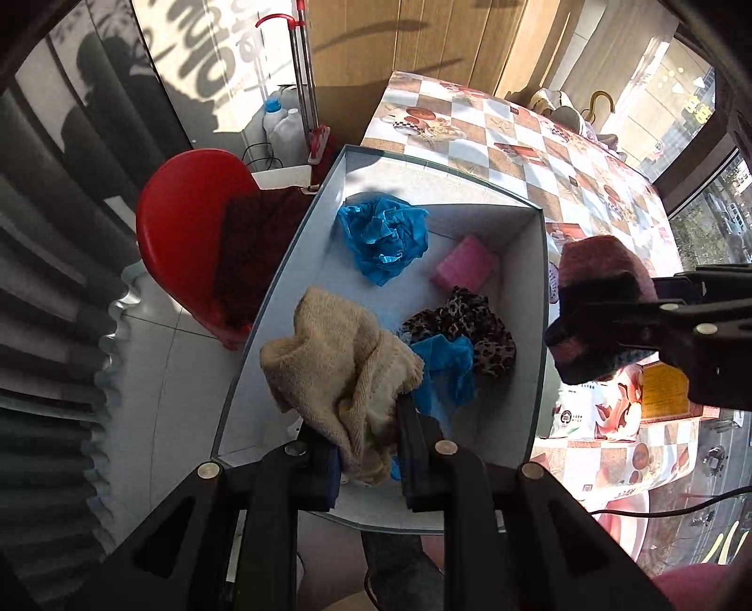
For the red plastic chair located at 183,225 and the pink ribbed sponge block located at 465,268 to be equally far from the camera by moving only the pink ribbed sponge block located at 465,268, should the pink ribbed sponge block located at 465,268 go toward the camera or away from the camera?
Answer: Away from the camera.
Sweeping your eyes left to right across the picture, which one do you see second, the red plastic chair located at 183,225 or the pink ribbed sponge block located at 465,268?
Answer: The pink ribbed sponge block.
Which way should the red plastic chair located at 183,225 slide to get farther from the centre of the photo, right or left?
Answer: Left.
